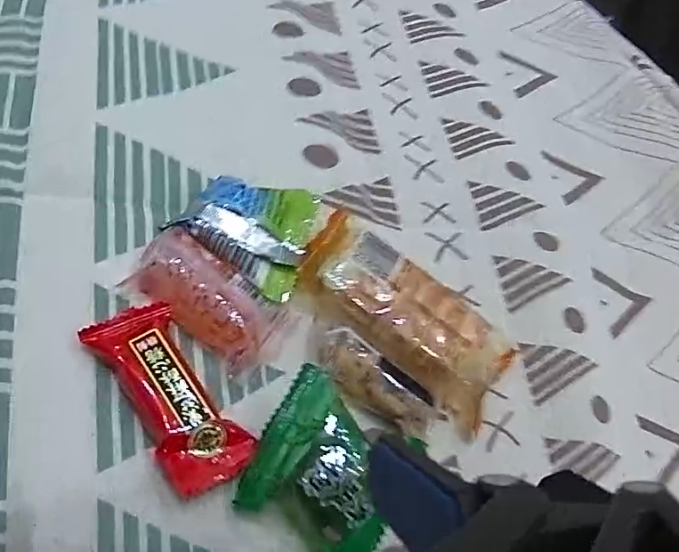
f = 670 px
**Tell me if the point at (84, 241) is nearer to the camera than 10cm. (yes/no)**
no

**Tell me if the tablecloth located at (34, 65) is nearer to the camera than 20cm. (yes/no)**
no

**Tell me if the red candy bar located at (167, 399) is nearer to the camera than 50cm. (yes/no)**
yes

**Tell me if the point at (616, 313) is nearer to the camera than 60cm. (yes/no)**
yes

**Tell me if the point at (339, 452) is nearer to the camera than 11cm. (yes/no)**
no

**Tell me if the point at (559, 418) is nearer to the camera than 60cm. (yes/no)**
yes

